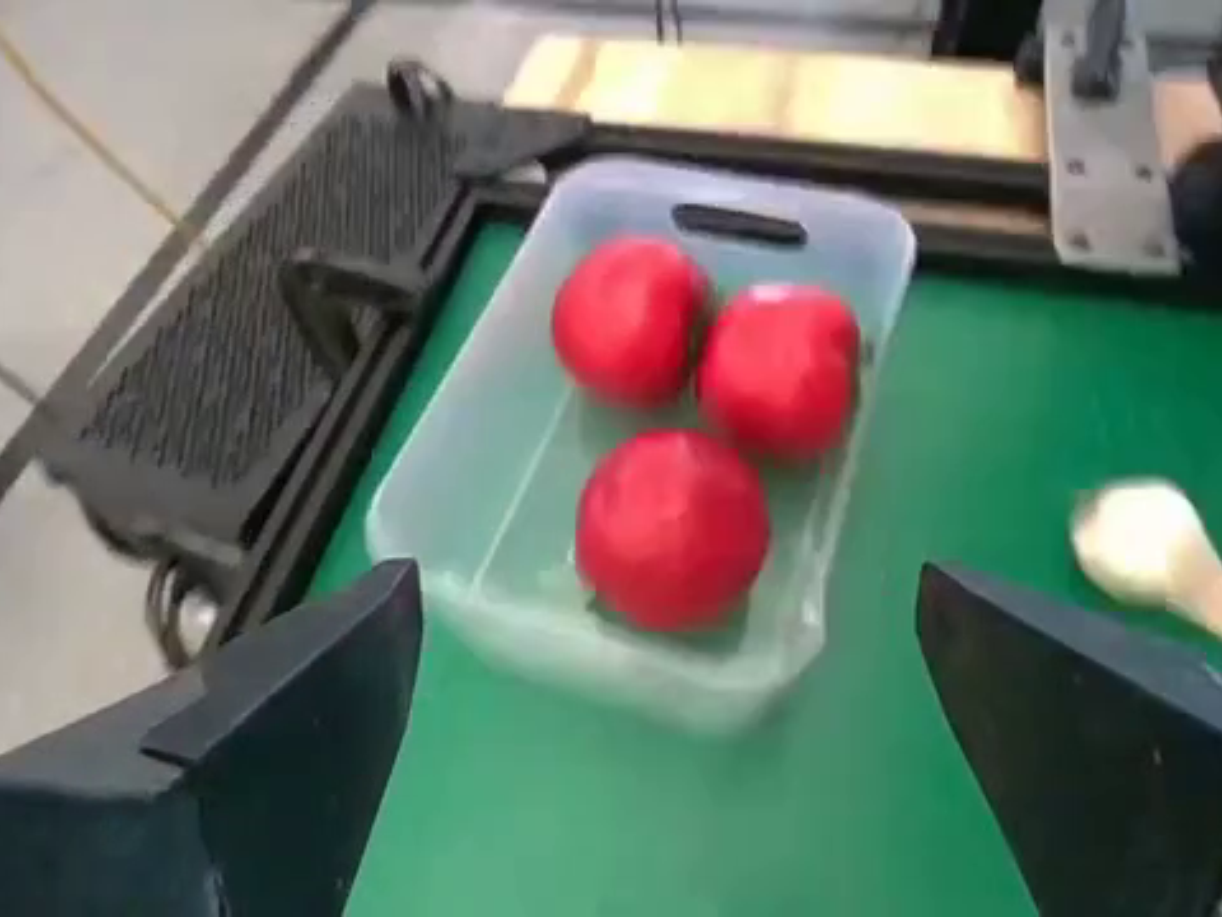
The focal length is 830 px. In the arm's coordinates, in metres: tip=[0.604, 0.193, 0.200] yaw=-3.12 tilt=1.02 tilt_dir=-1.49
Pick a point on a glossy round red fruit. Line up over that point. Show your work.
Glossy round red fruit: pixel (673, 538)
Going straight down, the gripper lands at: (696, 898)
Gap right in the image ≈ -0.001 m
Gap up in the image ≈ 0.090 m
Image right, in the arm's axes = (cos(yaw), sin(yaw)) = (cos(-3.12), sin(-3.12)) = (-1.000, -0.022)
Image up, in the arm's axes = (-sin(yaw), cos(yaw)) = (0.022, -1.000)
Move = gap right · image right + gap up · image up = -0.001 · (-1.000, -0.022) + 0.090 · (0.022, -1.000) = (0.003, -0.090) m
Target = tip + move = (0.604, 0.193) + (0.003, -0.090) = (0.607, 0.103) m
Length of the move = √(0.003² + (-0.090)²) = 0.090 m
Already lined up (within 0.02 m)? 0.090 ≥ 0.02, so no
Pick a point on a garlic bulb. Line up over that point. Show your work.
Garlic bulb: pixel (1146, 556)
Going straight down, the gripper lands at: (696, 898)
Gap right in the image ≈ 0.155 m
Gap up in the image ≈ 0.093 m
Image right, in the arm's axes = (cos(yaw), sin(yaw)) = (cos(-3.12), sin(-3.12)) = (-1.000, -0.022)
Image up, in the arm's axes = (-sin(yaw), cos(yaw)) = (0.022, -1.000)
Move = gap right · image right + gap up · image up = 0.155 · (-1.000, -0.022) + 0.093 · (0.022, -1.000) = (-0.153, -0.096) m
Target = tip + move = (0.604, 0.193) + (-0.153, -0.096) = (0.451, 0.097) m
Length of the move = √((-0.153)² + (-0.096)²) = 0.181 m
Already lined up (within 0.02 m)? 0.181 ≥ 0.02, so no
